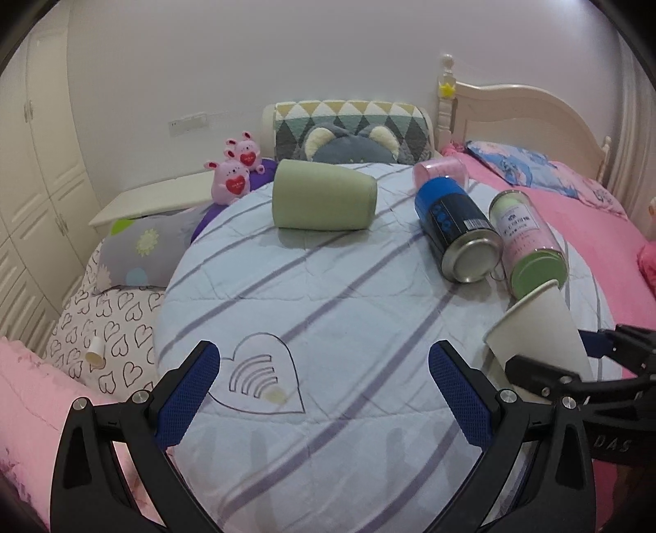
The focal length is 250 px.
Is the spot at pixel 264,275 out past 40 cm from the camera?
no
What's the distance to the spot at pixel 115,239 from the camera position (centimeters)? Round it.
Estimated at 82 cm.
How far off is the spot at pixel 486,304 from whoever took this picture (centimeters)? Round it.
19 cm, roughly.
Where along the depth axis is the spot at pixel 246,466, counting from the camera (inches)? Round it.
About 4 in.
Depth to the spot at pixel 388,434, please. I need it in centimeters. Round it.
Around 12 cm.
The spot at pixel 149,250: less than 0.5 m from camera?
no
